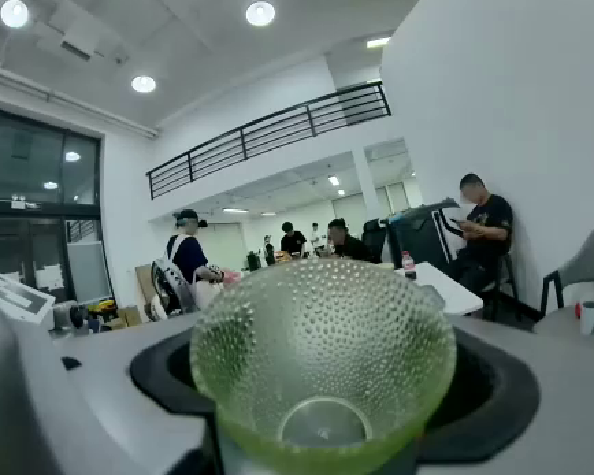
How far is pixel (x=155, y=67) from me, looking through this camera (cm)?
348.4cm.

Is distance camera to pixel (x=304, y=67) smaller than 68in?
Nope.

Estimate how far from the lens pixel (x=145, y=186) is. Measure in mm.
5116mm.

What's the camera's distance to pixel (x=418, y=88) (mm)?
1893mm.

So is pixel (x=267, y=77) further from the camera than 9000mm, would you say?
Nope.

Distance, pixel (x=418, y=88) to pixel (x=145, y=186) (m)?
6.624m.

